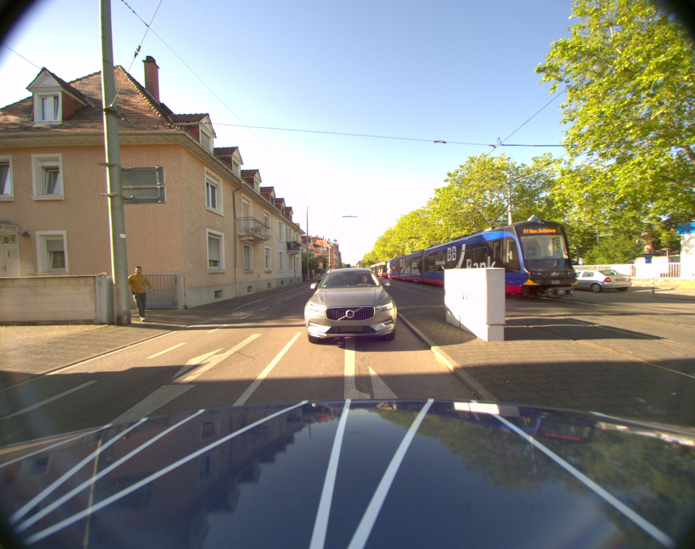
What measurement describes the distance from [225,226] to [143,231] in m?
4.18

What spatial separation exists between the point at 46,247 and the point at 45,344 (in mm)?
8409

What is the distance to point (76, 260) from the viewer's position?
10603 mm

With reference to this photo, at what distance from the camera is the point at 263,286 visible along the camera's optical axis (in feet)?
66.3

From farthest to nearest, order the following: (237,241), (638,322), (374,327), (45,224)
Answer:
(237,241), (45,224), (638,322), (374,327)

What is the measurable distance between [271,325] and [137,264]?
7494 millimetres

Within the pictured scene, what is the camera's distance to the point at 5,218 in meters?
10.6

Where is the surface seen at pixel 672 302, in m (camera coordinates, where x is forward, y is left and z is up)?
(11.11, -14.72, -1.13)

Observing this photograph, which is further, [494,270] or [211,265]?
[211,265]

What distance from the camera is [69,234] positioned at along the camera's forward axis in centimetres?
1055

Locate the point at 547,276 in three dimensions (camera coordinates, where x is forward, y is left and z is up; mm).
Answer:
(8906, -7259, 28)

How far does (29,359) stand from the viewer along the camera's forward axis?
16.4ft

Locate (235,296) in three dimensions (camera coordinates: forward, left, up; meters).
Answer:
(15.14, 7.05, -1.19)

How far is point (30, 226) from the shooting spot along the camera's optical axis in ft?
34.7

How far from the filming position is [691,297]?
11.6 m

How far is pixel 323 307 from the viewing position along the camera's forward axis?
448cm

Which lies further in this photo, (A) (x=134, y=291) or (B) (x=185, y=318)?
(B) (x=185, y=318)

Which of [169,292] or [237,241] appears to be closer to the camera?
[169,292]

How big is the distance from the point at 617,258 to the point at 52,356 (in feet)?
113

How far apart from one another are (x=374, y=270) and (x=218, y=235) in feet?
195

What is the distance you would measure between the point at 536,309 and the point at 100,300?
559 inches

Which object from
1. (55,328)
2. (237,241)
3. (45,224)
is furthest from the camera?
(237,241)

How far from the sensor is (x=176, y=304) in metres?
10.3
